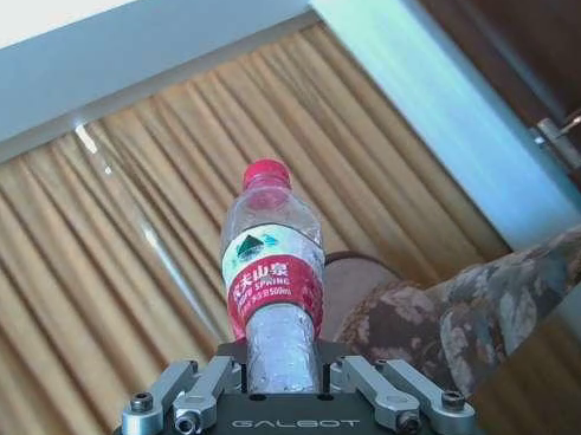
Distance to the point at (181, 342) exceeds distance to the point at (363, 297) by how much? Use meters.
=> Approx. 0.32 m
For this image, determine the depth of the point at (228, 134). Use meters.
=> Approx. 2.63 m
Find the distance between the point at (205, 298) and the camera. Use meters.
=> Approx. 2.21 m
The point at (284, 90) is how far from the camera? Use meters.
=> Approx. 2.87 m
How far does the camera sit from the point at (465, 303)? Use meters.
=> Approx. 1.47 m
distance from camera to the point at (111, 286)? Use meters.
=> Approx. 2.10 m
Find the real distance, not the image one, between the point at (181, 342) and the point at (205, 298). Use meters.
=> Approx. 0.24 m
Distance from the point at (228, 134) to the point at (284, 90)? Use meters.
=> Approx. 0.49 m
